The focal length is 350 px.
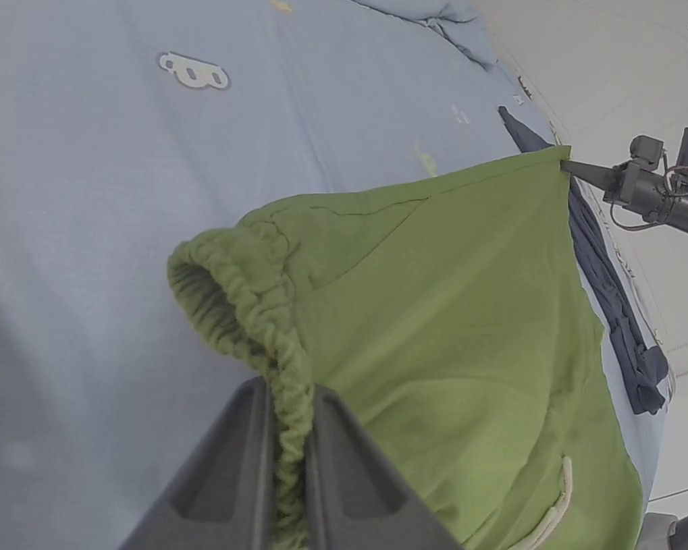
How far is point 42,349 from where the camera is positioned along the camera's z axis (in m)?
0.10

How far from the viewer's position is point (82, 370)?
0.354ft

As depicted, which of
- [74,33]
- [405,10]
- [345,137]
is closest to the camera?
[74,33]

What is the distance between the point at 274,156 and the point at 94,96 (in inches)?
4.50

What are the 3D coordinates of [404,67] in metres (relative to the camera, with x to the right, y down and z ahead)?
(0.090, -0.277, 0.423)

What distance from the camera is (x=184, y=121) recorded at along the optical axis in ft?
0.57

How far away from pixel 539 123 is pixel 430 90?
623 millimetres

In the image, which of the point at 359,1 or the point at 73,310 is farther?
the point at 359,1

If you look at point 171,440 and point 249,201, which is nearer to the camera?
point 171,440

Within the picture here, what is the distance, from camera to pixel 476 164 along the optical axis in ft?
1.38

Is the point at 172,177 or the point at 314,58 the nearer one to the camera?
the point at 172,177

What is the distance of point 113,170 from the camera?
13.8cm

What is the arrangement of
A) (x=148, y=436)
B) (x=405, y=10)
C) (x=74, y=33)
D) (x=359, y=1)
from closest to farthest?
(x=148, y=436), (x=74, y=33), (x=359, y=1), (x=405, y=10)

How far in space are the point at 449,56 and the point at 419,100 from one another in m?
0.33

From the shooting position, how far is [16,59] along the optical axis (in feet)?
0.37

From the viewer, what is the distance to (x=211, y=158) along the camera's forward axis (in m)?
0.18

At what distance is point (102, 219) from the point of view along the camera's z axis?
12.9 centimetres

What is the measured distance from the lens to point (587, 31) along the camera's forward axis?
31.57 inches

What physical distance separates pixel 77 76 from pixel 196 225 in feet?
0.37

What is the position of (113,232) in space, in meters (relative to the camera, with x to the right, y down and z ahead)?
(-0.099, -0.015, 0.131)

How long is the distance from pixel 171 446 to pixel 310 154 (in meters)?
0.19

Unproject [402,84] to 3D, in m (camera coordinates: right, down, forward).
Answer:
(0.078, -0.230, 0.388)

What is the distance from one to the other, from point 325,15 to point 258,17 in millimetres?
135
